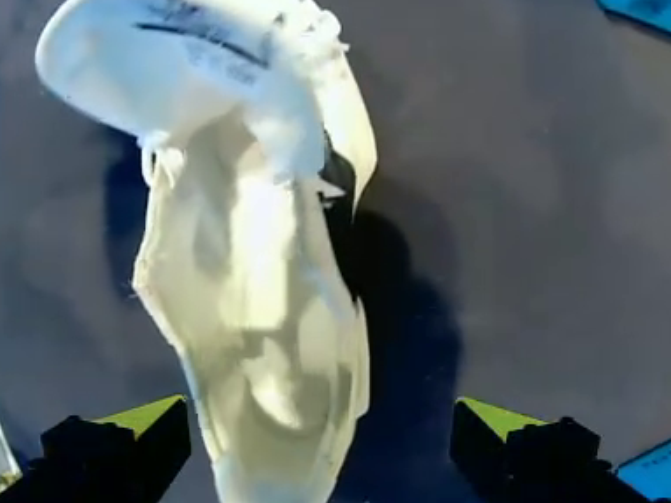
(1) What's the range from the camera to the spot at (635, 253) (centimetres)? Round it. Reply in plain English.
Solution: 21 centimeters.
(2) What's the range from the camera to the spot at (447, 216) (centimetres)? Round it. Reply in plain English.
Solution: 22 centimeters.
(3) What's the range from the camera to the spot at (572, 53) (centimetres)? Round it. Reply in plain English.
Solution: 21 centimeters.
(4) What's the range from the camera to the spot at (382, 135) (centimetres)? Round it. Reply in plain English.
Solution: 22 centimeters.
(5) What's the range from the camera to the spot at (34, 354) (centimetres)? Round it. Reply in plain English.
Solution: 24 centimeters.
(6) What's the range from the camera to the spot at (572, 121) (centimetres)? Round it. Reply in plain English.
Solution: 21 centimeters.
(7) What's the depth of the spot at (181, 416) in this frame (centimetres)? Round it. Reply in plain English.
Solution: I'd estimate 9 centimeters.
